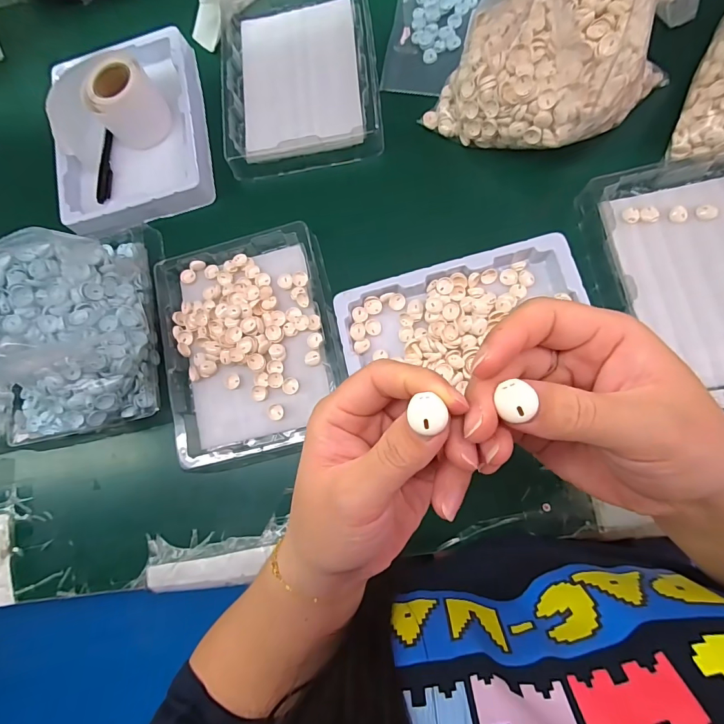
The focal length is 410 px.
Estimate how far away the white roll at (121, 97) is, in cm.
45.4
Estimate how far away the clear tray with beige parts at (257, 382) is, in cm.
39.6
